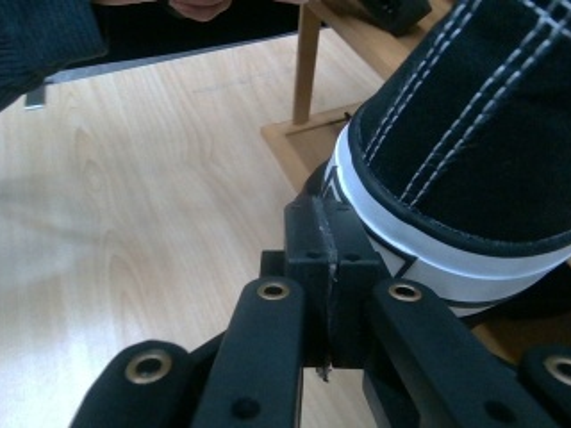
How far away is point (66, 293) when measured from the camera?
1.033ft

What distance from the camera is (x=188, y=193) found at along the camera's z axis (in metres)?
0.39

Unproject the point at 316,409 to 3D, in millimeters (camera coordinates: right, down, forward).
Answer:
(22, 141, 278)

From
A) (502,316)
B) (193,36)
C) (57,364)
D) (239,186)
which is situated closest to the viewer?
(57,364)

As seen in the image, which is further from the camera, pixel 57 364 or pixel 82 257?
pixel 82 257

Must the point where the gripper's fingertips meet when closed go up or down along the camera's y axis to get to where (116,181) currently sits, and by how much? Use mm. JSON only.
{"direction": "up", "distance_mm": 42}

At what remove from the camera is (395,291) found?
0.08m

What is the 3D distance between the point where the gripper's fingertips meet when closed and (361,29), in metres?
0.17

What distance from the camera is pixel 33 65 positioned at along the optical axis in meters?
0.21

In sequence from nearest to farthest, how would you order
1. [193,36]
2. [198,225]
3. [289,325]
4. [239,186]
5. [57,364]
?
1. [289,325]
2. [57,364]
3. [198,225]
4. [239,186]
5. [193,36]

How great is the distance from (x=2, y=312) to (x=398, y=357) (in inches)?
13.61

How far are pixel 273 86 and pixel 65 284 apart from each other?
1.095 feet

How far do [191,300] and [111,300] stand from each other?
2.58 inches

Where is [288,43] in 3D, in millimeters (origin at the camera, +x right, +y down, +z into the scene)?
(4, -248, 563)

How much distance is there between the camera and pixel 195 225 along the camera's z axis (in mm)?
364

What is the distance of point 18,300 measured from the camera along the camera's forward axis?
1.012 ft

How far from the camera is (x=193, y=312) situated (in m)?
0.31

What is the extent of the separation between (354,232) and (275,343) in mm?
41

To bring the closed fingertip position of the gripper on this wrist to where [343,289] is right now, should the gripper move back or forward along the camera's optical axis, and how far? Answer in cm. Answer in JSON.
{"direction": "back", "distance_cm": 3.2}

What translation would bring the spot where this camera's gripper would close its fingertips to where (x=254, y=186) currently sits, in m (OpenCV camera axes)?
(-0.039, -0.037, 0.285)

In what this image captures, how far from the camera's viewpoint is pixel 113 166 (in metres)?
0.40

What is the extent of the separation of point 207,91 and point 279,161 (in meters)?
0.15

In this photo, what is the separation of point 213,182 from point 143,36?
99.3 centimetres

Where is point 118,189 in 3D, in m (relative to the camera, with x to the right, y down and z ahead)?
(-0.167, -0.024, 0.383)

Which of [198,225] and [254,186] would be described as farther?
[254,186]

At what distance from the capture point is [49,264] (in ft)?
1.08

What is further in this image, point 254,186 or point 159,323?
point 254,186
